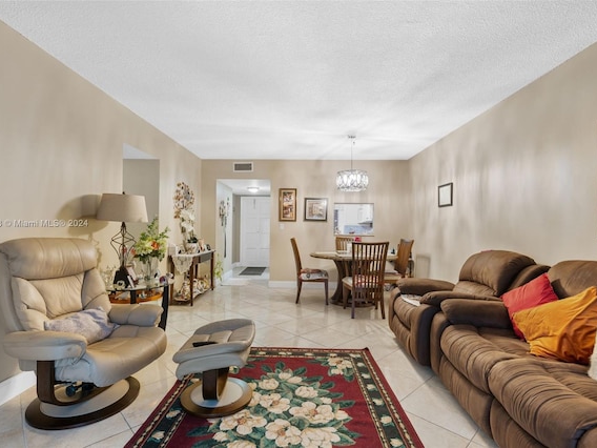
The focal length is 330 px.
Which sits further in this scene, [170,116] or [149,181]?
[149,181]

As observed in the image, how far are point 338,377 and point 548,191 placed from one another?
7.54 feet

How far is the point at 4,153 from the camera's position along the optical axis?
7.14ft

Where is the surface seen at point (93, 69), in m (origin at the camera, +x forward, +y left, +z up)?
(2.79, 1.76, 1.32)

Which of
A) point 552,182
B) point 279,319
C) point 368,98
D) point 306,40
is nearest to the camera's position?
point 306,40

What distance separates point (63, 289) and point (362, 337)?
2.78m

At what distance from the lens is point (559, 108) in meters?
2.69

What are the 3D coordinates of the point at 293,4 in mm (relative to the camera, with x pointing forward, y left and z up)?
(1974, 30, 1306)

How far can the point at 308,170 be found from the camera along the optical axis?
6363 mm

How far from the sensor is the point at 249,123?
13.7 ft

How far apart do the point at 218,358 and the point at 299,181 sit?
4665 millimetres

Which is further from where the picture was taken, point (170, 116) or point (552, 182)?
point (170, 116)

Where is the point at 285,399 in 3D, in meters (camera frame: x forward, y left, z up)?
(2.29, 0.09, -1.21)

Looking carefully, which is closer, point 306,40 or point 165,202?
point 306,40

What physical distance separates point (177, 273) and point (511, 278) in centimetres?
433

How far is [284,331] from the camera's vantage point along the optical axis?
371 cm

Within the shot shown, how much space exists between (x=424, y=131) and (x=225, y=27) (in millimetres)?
3185

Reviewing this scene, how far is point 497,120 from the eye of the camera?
11.5 feet

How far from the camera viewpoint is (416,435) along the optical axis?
191 centimetres

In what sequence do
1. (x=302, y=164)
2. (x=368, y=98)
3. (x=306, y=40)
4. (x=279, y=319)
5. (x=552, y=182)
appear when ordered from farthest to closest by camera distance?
(x=302, y=164)
(x=279, y=319)
(x=368, y=98)
(x=552, y=182)
(x=306, y=40)

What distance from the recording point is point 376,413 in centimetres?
213

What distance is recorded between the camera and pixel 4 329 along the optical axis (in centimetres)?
199

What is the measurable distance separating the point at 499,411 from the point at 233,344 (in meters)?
1.50
